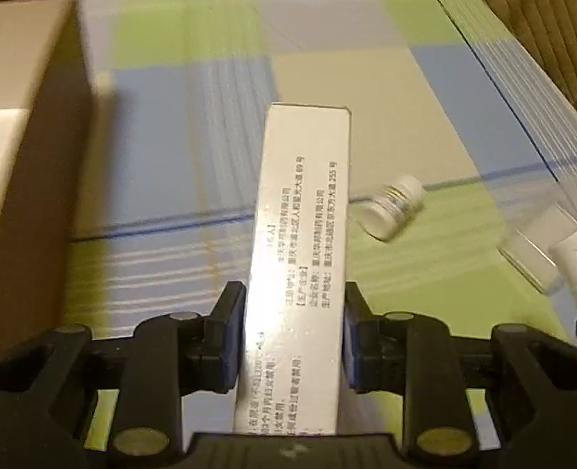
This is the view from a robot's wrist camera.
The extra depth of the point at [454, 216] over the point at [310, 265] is 9.5 inches.
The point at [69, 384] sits 3.2 inches from the camera.
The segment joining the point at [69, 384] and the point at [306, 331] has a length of 2.6 inches.
